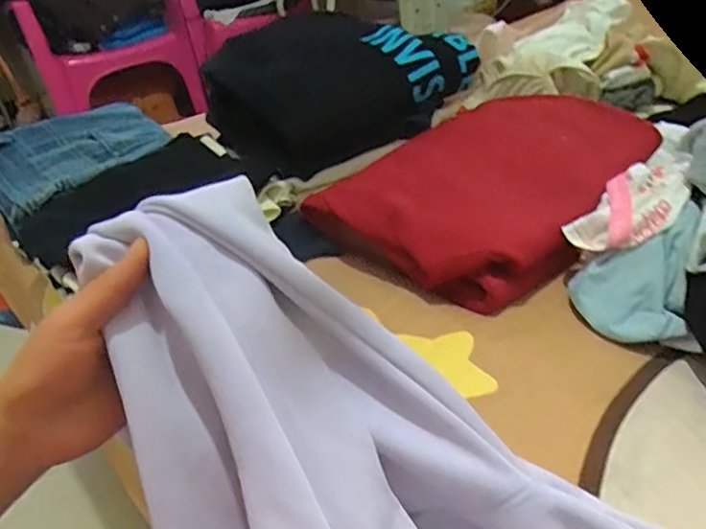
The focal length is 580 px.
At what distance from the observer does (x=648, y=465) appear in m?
0.394

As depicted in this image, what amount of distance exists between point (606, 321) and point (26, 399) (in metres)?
0.434

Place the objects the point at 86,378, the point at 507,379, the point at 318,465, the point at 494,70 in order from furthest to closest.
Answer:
the point at 494,70 → the point at 507,379 → the point at 86,378 → the point at 318,465

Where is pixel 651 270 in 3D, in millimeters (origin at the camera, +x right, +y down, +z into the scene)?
(255, 5, 498)

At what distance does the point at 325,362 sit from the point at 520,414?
0.685 feet

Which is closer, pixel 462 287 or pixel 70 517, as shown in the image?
pixel 462 287

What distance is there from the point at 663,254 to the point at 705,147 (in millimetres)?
108

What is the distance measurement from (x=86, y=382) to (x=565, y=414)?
0.331m

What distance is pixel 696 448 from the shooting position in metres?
0.401

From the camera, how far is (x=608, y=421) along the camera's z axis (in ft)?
1.409

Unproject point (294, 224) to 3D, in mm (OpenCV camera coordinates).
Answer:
(-71, -48, 710)

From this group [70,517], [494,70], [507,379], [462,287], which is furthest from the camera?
[494,70]

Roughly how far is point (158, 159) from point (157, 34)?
1272mm

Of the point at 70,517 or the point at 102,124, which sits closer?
the point at 70,517

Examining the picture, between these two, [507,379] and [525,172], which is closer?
[507,379]

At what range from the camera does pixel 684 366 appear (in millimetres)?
467

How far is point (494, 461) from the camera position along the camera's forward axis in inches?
11.40

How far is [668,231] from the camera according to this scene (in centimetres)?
50.2

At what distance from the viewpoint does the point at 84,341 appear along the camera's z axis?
11.63 inches

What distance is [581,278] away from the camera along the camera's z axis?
0.534 metres

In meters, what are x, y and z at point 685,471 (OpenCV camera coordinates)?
(0.221, 0.138, 0.389)

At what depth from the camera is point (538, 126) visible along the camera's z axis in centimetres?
67.5

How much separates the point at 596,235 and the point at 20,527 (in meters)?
0.756
